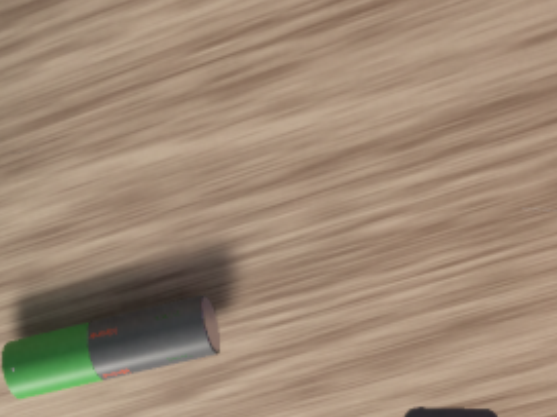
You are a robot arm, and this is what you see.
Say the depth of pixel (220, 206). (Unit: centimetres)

about 30.4 cm

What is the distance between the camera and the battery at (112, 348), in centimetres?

about 30.9 cm

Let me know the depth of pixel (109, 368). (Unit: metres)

about 0.311 m

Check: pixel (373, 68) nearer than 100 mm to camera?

no

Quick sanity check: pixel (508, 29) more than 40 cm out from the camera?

no

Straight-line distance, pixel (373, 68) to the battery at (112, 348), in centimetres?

about 11.0 cm

